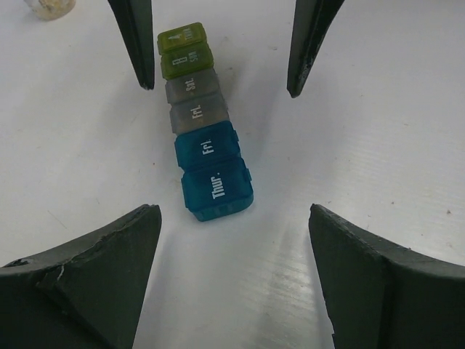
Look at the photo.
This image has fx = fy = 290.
(1) How far must the jaws travel forward to reach the level of the bottle near x=49, y=10?
Solution: 270 millimetres ahead.
(2) State whether the bottle near x=49, y=10 appears left or right of the gripper.
Solution: That's left.
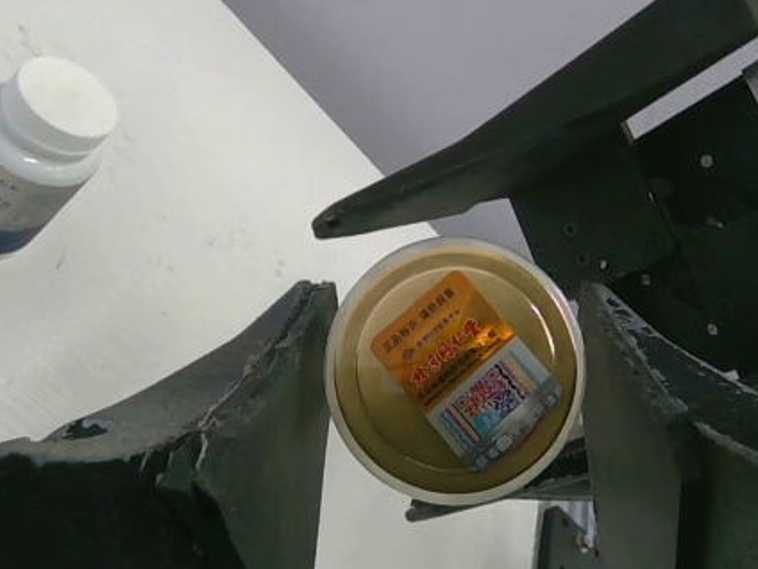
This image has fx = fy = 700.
(3) How far must the jaws travel forward to reach the level of the white cap near x=56, y=102?
Solution: 116 millimetres ahead.
(4) State whether the white cap near x=56, y=102 appears left or right of the gripper.
Solution: That's left.
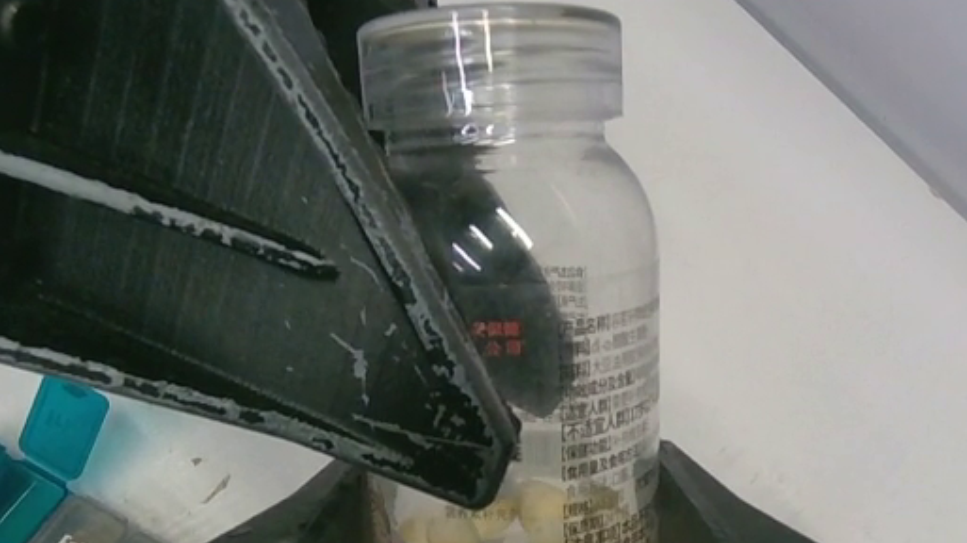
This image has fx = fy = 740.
(5) How far must the jaws travel forward to reach the level of the bottle near x=492, y=100?
Solution: 10 millimetres ahead.
(6) State whether the teal lid near x=68, y=411 appears left or right of the gripper.
Solution: That's left.
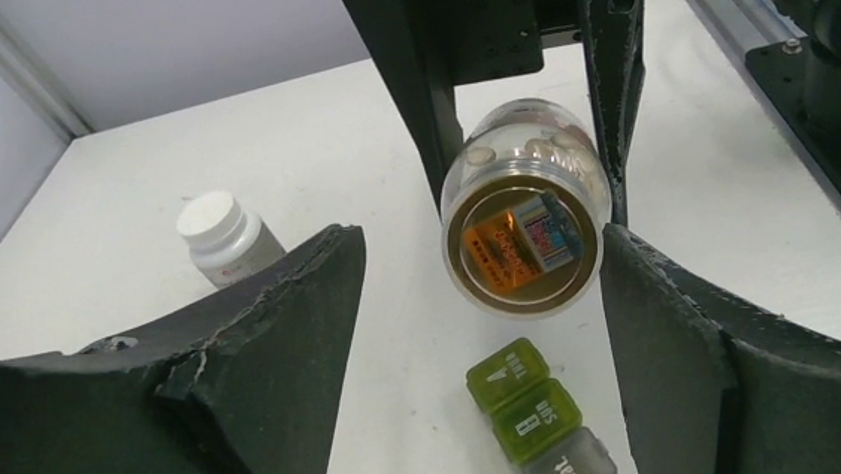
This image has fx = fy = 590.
(7) How far must the jaws travel forward to reach the level of the white cap near x=211, y=216?
Solution: 129 millimetres ahead.
(8) State whether the white cap near x=211, y=216 appears left or right of the gripper.
Solution: That's left.
